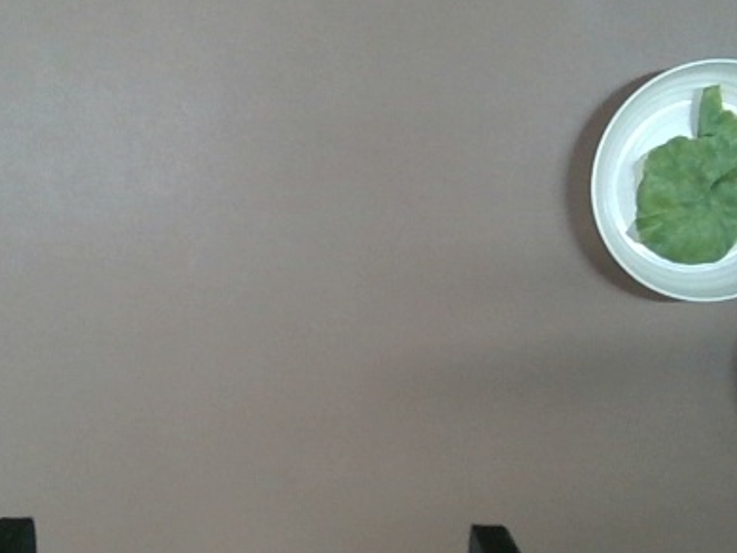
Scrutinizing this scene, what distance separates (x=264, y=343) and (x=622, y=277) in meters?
0.317

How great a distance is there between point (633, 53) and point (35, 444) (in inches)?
24.50

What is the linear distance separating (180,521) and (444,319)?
0.988 feet

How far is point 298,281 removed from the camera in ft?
2.092

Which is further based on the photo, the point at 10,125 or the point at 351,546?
the point at 351,546

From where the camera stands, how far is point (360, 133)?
2.057 ft

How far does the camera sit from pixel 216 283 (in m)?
0.633

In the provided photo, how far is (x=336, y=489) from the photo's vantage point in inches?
26.04

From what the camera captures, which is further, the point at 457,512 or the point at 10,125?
the point at 457,512

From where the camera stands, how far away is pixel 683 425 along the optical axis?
0.678 meters

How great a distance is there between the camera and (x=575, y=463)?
675 millimetres

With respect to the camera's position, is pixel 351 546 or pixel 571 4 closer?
pixel 571 4

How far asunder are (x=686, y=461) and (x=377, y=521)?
28.2 centimetres

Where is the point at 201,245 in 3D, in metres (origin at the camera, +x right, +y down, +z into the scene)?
(-0.145, -0.027, 0.628)

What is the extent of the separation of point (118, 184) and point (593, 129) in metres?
0.409

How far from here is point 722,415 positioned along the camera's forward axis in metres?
0.680

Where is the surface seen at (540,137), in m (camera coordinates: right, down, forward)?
(0.145, -0.118, 0.639)

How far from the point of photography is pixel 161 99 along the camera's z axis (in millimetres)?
611

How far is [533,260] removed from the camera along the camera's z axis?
2.136 ft

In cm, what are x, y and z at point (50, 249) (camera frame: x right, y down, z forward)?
(-27.8, -2.4, 61.8)

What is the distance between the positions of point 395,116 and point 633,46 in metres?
0.207
